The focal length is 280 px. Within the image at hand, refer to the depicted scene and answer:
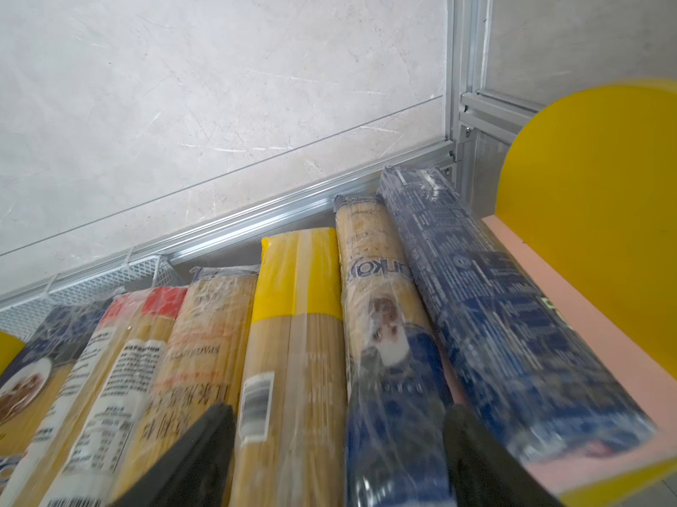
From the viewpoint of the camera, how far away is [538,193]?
228 millimetres

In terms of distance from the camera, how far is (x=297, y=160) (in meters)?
0.38

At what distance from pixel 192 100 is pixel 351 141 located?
0.636 ft

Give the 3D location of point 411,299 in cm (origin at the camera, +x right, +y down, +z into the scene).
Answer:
(5.4, 3.2, 21.3)

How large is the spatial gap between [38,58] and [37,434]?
0.30m

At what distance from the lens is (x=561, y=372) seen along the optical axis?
5.51 inches

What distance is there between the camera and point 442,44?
34.8cm

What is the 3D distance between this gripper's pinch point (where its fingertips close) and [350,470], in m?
0.07

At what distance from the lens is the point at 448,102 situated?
1.254 feet

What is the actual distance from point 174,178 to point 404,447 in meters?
0.36

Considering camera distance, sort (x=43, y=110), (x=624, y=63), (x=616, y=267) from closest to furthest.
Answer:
(x=616, y=267), (x=624, y=63), (x=43, y=110)

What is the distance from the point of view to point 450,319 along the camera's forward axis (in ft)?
0.59

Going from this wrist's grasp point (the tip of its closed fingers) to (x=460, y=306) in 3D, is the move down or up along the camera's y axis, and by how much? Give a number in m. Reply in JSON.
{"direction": "up", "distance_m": 0.020}

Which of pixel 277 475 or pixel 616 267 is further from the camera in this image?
pixel 616 267

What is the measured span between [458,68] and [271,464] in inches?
16.40

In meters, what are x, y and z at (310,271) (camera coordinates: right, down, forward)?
(-0.026, 0.016, 0.262)

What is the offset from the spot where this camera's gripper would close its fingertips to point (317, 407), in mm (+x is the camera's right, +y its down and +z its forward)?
(-11, 37, 78)

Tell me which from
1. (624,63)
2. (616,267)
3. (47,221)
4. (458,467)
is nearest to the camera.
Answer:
(458,467)

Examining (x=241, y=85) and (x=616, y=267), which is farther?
(x=241, y=85)

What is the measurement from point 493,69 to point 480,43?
32mm

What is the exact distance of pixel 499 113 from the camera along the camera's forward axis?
310 millimetres

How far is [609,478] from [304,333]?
0.18 meters

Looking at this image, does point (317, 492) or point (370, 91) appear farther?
point (370, 91)

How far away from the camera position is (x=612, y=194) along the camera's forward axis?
0.17 m

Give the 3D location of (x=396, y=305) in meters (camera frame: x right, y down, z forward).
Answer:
(0.042, 0.035, 0.206)

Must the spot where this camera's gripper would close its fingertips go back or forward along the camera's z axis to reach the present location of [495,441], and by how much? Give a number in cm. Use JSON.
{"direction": "back", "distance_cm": 1.8}

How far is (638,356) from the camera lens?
0.580 ft
